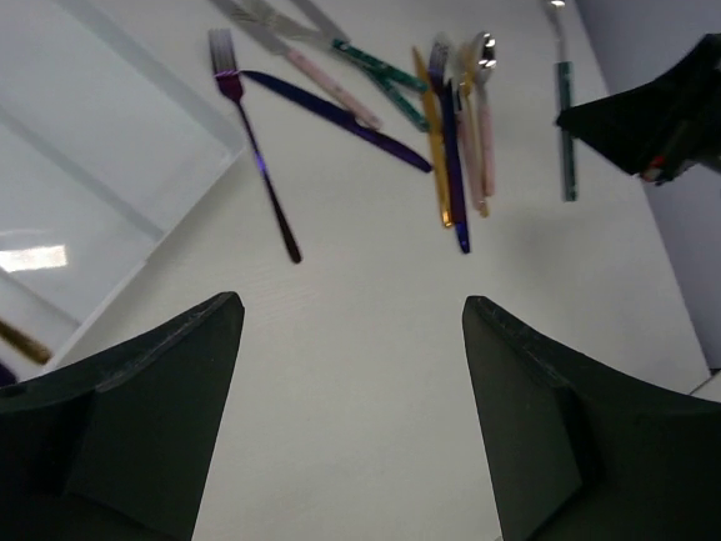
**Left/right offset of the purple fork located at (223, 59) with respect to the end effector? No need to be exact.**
Estimate: 0.13 metres left.

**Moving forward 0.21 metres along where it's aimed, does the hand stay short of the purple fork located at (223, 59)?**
yep

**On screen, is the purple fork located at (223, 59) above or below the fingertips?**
In the image, the purple fork located at (223, 59) is above the fingertips.

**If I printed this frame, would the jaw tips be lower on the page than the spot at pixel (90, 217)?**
Yep.

